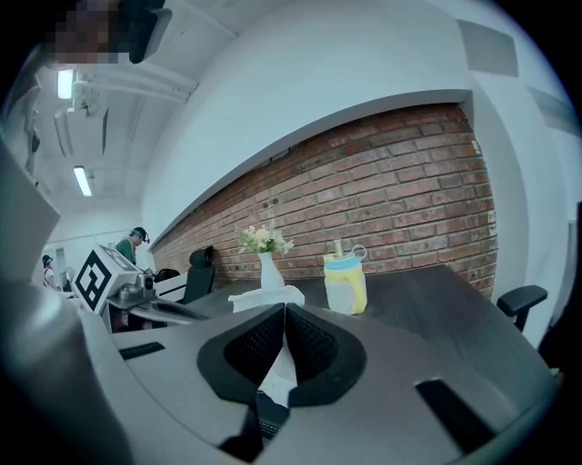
**Question:** Camera distance of the spot at <212, 126>? (Unit: centimetres)
**Answer:** 72.7 cm

**Question:** Find the distance between the spot at <207, 274> and the camera. (Unit: centimetres)
**Answer:** 87.5 cm

**Question:** Estimate how far from the lens the spot at <249, 276> is. (Unit: centimetres)
**Answer:** 90.1 cm

**Question:** Give me the depth of the spot at <349, 333>. (Unit: centimetres)
**Answer:** 6.2 cm

**Question:** How far does the spot at <382, 190> lie from the point of view of this shot? (Unit: centimetres)
**Answer:** 48.3 cm

**Question:** Could you estimate how far the spot at <370, 235> is from the camera? (Unit: centimetres)
**Answer:** 53.2 cm

**Question:** Please give distance of the spot at <207, 274> from the spot at <349, 333>. (Unit: centimetres)
**Answer:** 104.3 cm

**Question:** Determine whether the spot at <220, 226> is located at a distance greater than 50 cm from the camera.
**Answer:** yes

